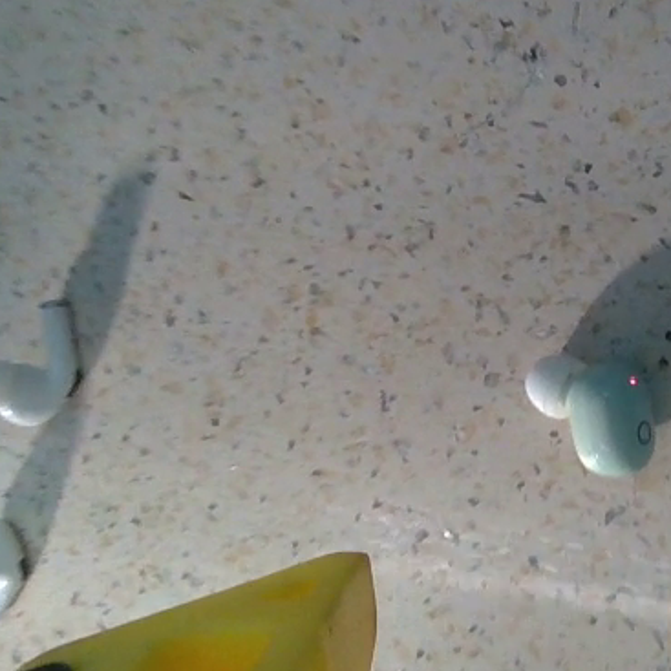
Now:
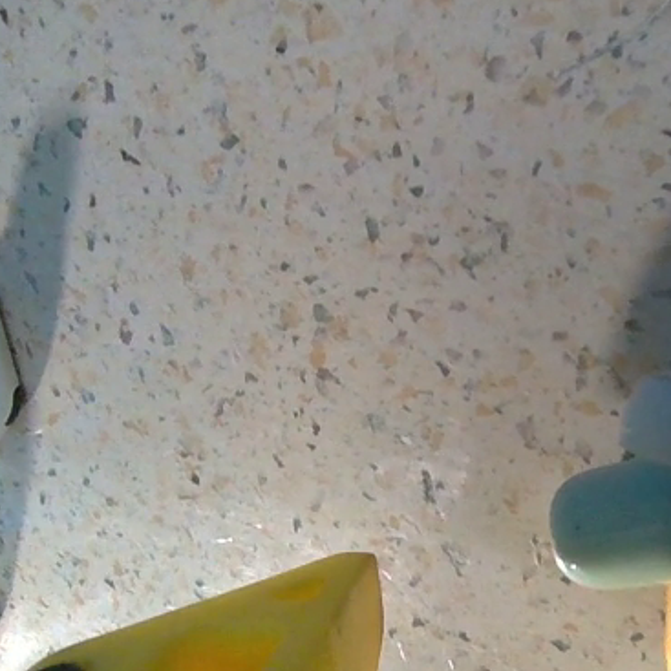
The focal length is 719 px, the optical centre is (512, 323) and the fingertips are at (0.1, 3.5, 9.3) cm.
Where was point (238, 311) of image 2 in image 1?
[257, 294]
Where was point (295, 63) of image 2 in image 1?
[304, 133]
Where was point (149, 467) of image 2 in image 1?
[179, 418]
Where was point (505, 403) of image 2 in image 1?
[433, 335]
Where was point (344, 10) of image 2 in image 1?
[335, 103]
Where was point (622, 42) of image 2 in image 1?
[493, 118]
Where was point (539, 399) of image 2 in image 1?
[454, 330]
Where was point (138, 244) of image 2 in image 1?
[186, 254]
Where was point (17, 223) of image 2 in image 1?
[92, 247]
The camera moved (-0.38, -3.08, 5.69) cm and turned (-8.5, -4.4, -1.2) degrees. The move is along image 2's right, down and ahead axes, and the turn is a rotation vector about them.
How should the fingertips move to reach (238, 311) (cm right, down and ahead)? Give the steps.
Match in image 1: (257, 294)
Lens distortion: small
Corrected for the turn = (257, 294) rotated by (8.5, 4.4, 1.2) degrees = (316, 183)
Parallax in y = 183 - 311 = -128 px
Pixels from centre = 183 - 323 = -140 px
Depth = (focal length * move down - pixels from centre * move ahead) / parallax = (719 * (-3.08) - (-140) * 5.69) / (-128) = (-2214.52 - (-796.6)) / (-128) = -1417.92 / (-128) = 11.1 cm
Right of the camera = (x - centre x) * depth / focal length = (238 - 512) * 11.1 / 719 = -4.2 cm
Down from the camera = (y - centre y) * depth / focal length = (311 - 323) * 11.1 / 719 = -0.2 cm
From the fingertips = (right, down, depth) - fingertips = (-4.2, -0.2, 11.1) - (0.1, 3.5, 9.3) = (-4.3, -3.7, 1.8) cm
Between the fingers? no
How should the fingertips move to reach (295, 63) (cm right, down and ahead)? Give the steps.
Match in image 1: (304, 133)
Lens distortion: small
Corrected for the turn = (304, 133) rotated by (8.5, 4.4, 1.2) degrees = (359, 14)
Parallax in x = 359 - 295 = 64 px
Pixels from centre = 359 - 512 = -153 px
Depth = (focal length * move right - pixels from centre * move ahead) / parallax = (719 * (-0.38) - (-153) * 5.69) / 64 = (-273.22 - (-870.57)) / 64 = 597.35 / 64 = 9.3 cm
Right of the camera = (x - centre x) * depth / focal length = (295 - 512) * 9.3 / 719 = -2.8 cm
Down from the camera = (y - centre y) * depth / focal length = (63 - 323) * 9.3 / 719 = -3.4 cm
From the fingertips = (right, down, depth) - fingertips = (-2.8, -3.4, 9.3) - (0.1, 3.5, 9.3) = (-2.9, -6.9, 0.0) cm
Between the fingers? no
